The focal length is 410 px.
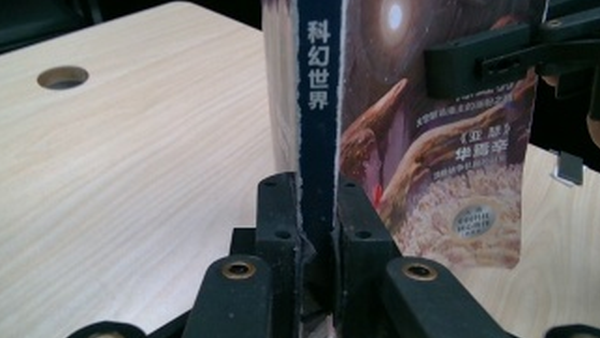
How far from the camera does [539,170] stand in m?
0.401

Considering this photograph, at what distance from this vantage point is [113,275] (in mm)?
249

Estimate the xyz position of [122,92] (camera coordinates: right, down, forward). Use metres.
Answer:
(-0.181, -0.078, 0.404)

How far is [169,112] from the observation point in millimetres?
388

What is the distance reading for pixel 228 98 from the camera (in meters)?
0.421

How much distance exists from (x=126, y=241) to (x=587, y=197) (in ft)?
1.301

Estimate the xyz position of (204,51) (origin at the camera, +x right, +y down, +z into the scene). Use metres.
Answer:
(-0.116, -0.143, 0.492)

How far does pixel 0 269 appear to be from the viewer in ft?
0.784

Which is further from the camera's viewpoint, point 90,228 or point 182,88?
point 182,88

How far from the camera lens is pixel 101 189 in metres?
0.302

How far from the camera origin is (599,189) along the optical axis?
39.2cm

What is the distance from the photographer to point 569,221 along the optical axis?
1.159ft

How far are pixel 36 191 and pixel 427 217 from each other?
0.275 m

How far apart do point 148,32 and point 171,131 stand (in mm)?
213

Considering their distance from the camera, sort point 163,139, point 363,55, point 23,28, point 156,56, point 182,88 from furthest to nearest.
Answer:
point 23,28, point 156,56, point 182,88, point 163,139, point 363,55

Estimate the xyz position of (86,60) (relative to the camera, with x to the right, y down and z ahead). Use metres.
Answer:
(-0.237, -0.121, 0.440)

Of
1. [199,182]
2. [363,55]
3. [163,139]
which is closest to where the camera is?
[363,55]

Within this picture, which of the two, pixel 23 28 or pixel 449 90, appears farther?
pixel 23 28

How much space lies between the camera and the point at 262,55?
0.502 metres

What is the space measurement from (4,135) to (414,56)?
339mm

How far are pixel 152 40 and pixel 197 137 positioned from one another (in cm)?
20.5

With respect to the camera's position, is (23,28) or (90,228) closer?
(90,228)

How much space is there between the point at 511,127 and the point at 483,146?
0.052 feet
